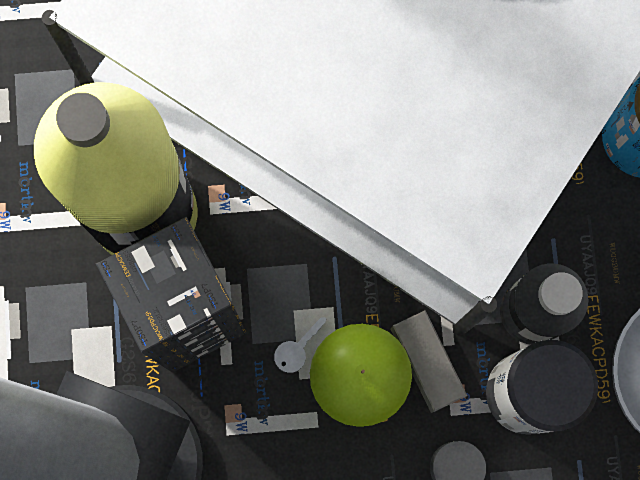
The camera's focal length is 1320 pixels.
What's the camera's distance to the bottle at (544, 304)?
roughly 96.2 cm
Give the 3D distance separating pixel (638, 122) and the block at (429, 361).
roughly 24.5 cm
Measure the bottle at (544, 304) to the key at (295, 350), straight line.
roughly 21.8 cm
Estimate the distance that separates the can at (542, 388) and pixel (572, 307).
roughly 6.3 cm
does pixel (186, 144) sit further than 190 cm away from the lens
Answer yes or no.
no
